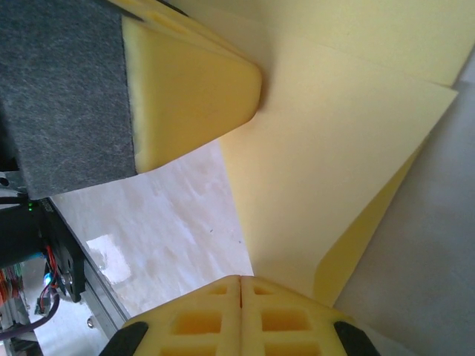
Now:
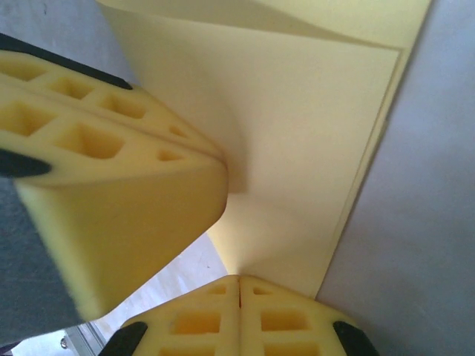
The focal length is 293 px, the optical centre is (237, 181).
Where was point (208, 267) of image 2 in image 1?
[240, 243]
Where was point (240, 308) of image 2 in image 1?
on the gripper
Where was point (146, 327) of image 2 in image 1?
on the gripper
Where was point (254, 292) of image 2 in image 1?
on the gripper
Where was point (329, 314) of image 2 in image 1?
on the gripper
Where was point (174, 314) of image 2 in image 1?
on the gripper
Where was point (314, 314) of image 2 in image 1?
on the gripper
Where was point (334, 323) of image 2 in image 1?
on the gripper
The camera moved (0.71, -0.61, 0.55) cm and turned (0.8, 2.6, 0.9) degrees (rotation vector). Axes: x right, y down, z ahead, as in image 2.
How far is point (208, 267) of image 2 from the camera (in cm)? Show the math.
Same point in image 1: (240, 243)
Lens distortion: small
Corrected for the turn = (240, 243) rotated by (-0.8, -2.6, -0.9) degrees = (228, 247)
Disparity in x = 228 - 208 = 20 px
Pixels from centre = 228 - 237 = -9 px
Depth = (focal length * move right - pixels from centre * move ahead) / disparity = (293 * 0.71 - (-9) * 0.55) / 20 = (208.03 - (-4.95)) / 20 = 212.98 / 20 = 10.6 cm
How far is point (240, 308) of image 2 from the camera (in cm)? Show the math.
Same point in image 1: it moves with the camera, so can't triangulate
Depth ≈ 7.0 cm
